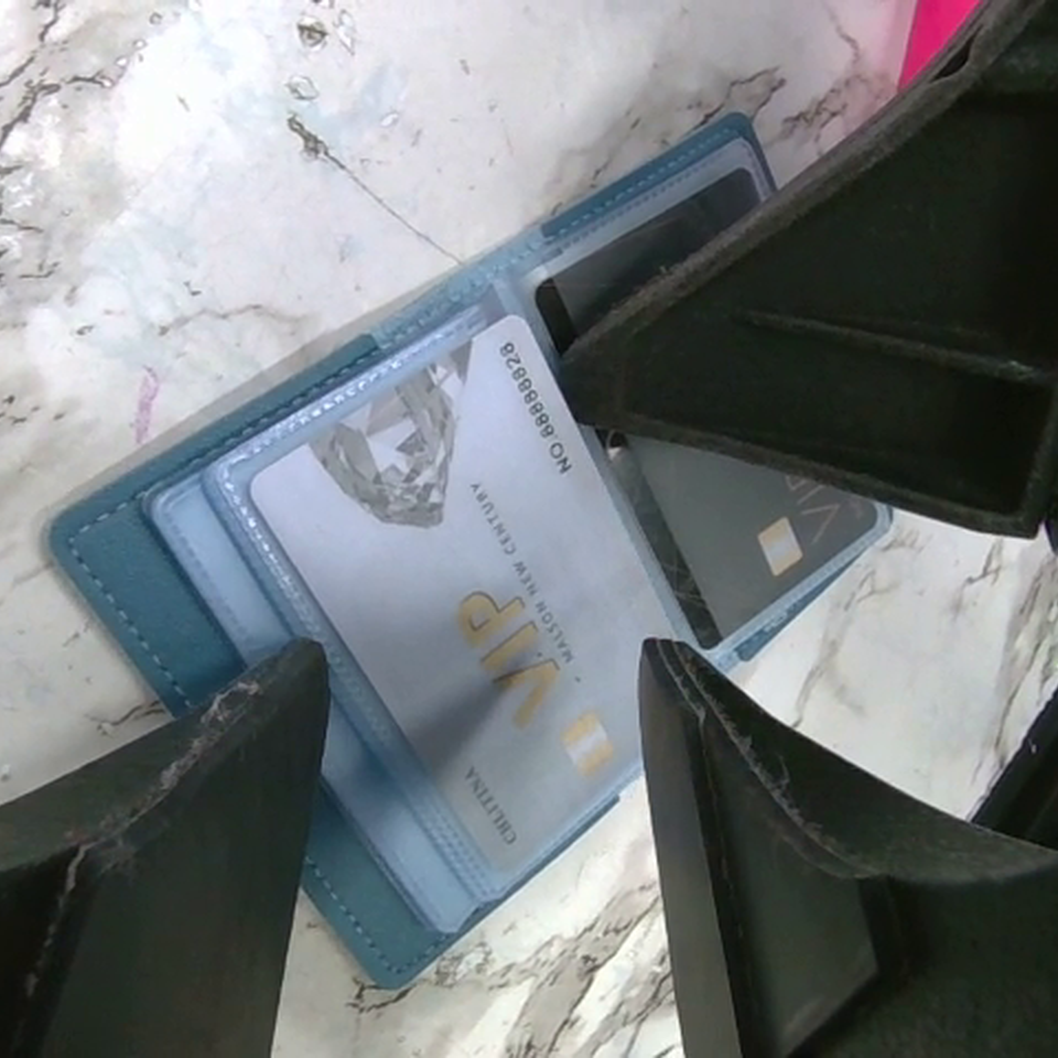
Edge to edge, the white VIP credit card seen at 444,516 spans 57 mm.
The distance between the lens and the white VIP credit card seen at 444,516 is 166 mm.
